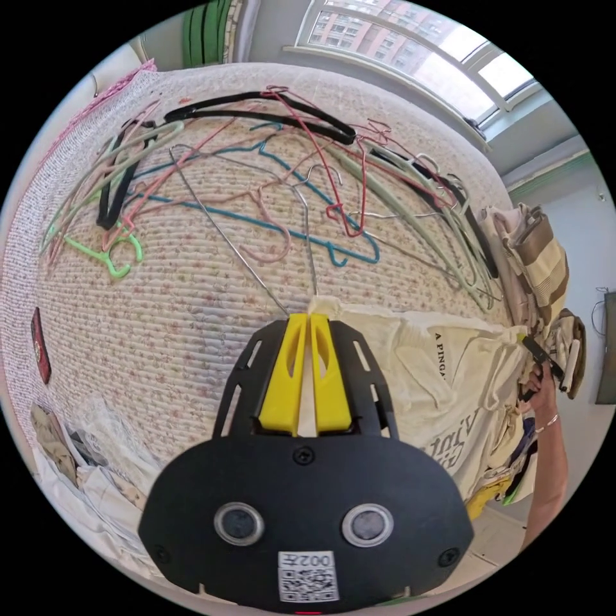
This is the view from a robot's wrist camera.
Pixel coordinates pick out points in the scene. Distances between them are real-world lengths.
A straight line from pixel x=221, y=255 to pixel x=163, y=212 would be 11.5 cm long.
The distance between the lens and pixel x=405, y=206 is 26.6 cm.
Comparing how far pixel x=221, y=255 and pixel x=371, y=273 are from the camera, the nearer is pixel x=221, y=255.
When pixel x=244, y=378 and pixel x=402, y=253 are compared by camera distance, the farther is pixel x=402, y=253.
The camera's distance to pixel x=163, y=212 comes out to 16.6 cm.
Measured from the camera, pixel x=323, y=281 is 22.3 cm away.
The distance from pixel x=371, y=273 to pixel x=402, y=253 is 8.2 cm.
The Euclidean distance from pixel x=323, y=281 to pixel x=405, y=206 measures 22.2 cm.
